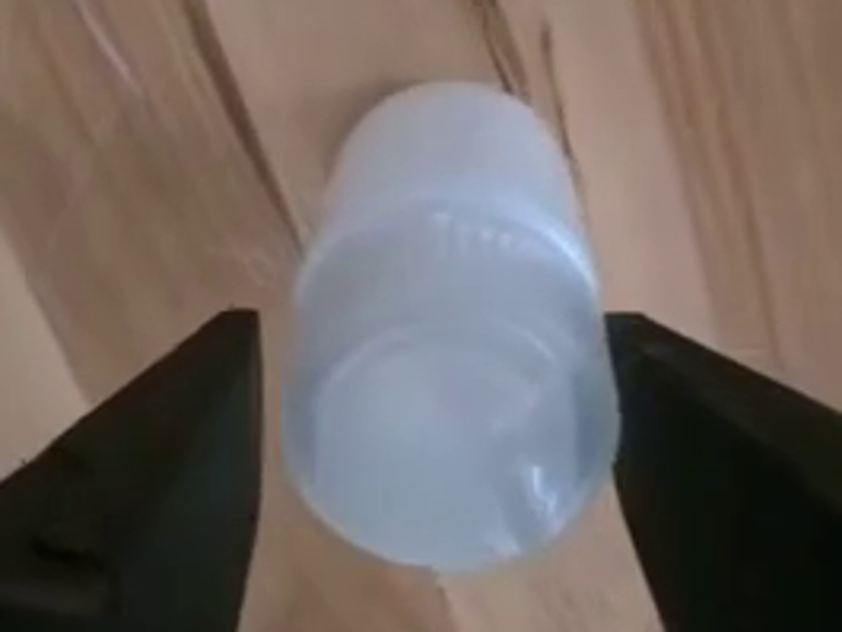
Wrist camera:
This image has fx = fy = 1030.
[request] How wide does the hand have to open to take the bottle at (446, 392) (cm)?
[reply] 2.8 cm
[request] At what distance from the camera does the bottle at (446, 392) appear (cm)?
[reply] 9.2 cm
